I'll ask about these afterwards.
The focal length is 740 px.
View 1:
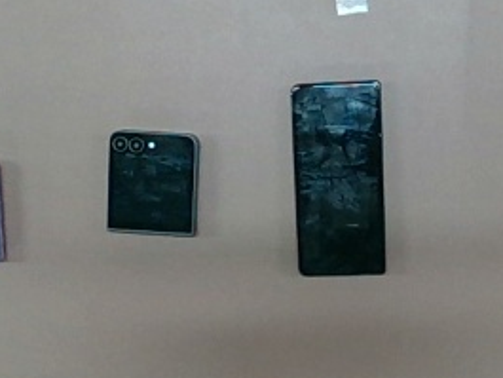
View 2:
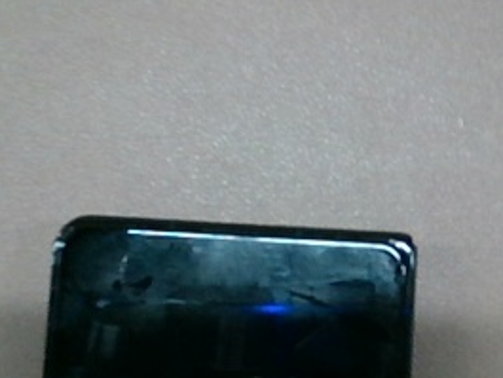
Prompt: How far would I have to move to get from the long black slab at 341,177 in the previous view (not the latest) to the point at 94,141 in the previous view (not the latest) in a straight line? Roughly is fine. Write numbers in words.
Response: twenty-one centimetres

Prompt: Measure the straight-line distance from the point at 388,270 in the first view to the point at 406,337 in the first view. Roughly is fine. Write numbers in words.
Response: six centimetres

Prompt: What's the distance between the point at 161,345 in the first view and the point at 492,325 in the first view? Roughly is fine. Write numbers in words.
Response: twenty-eight centimetres

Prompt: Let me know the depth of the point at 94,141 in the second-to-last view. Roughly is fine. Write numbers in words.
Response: sixty-two centimetres

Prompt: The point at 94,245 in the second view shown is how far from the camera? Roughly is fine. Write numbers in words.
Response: fourteen centimetres

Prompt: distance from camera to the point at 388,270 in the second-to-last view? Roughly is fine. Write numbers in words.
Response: sixty-one centimetres

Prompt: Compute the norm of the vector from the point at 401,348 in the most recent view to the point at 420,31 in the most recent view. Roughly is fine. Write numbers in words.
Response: seven centimetres

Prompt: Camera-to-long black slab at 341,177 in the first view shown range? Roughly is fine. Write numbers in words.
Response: fifty-nine centimetres

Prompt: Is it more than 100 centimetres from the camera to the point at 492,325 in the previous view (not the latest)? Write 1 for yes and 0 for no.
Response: 0

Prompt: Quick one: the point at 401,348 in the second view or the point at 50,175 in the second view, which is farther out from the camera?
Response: the point at 50,175 in the second view

